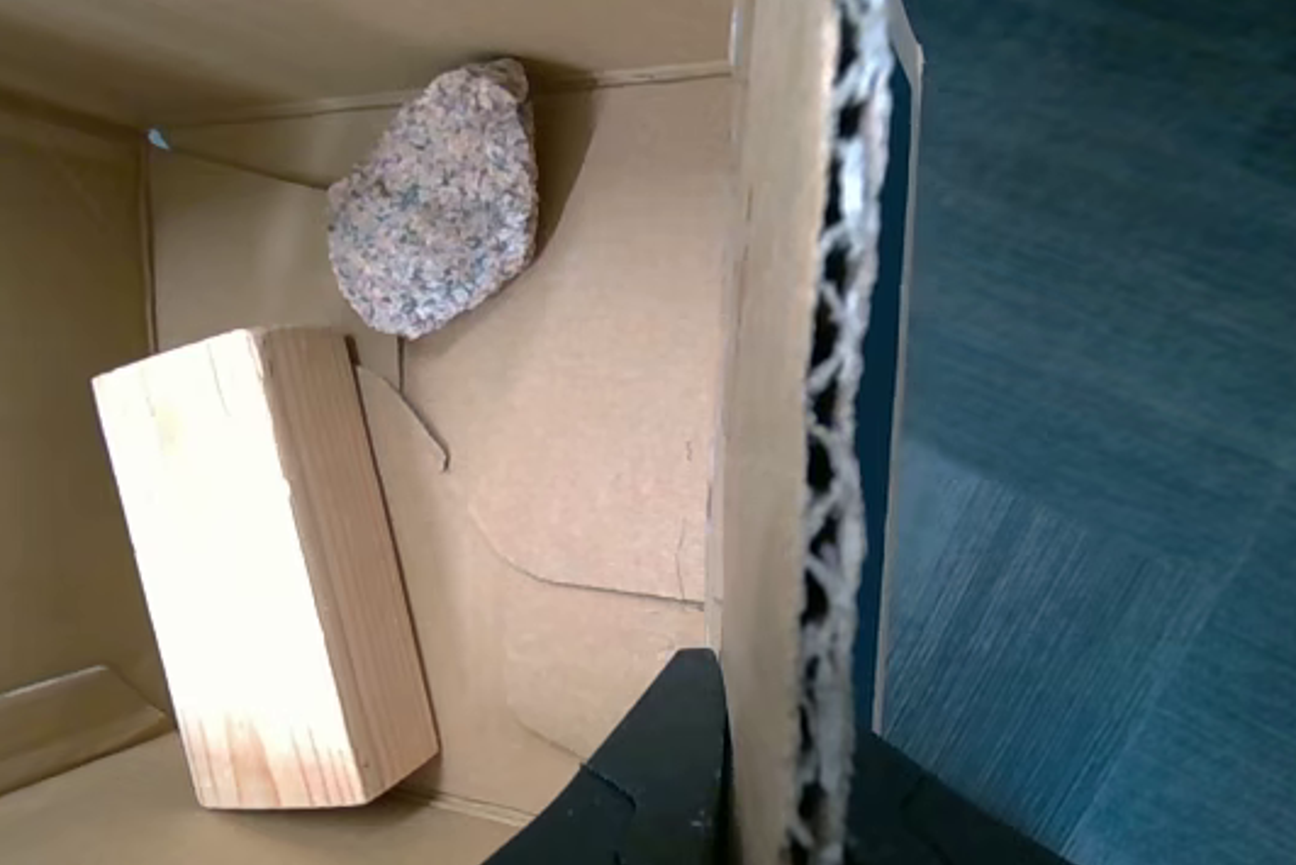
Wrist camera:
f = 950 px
Operator: Between the claim that the rock is further left than the wooden block located at (239,442) and the claim that the wooden block located at (239,442) is further left than the rock, which is mistaken, the second claim or the first claim?
Options: the second claim | the first claim
Robot: the first claim
Operator: Sweeping your eyes across the image from left to right, which do you reach first, the wooden block located at (239,442) or the rock?
Options: the wooden block | the rock
Robot: the wooden block
Operator: Scanning this photo from bottom to top, which of the wooden block located at (239,442) or the rock do you reach last?
Options: the wooden block | the rock
Robot: the rock
